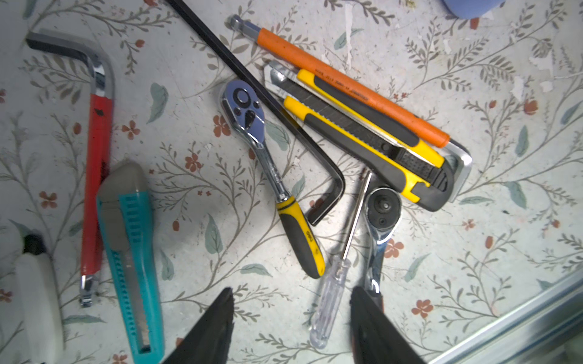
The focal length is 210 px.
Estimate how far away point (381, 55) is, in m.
0.155
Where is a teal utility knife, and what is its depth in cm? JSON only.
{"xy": [124, 207], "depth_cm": 14.8}
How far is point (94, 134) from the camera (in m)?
0.144
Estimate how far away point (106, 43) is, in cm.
14.5
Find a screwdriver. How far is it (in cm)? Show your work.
Position in the image: (335, 279)
Edges: (316, 348), (363, 182)
Apparent size = sqrt((363 - 316)**2 + (348 - 182)**2) = 173 px
Real size ~ 13.6 cm
Depth = focal length * real size / apparent size = 210 * 13.6 / 173 = 16.5 cm
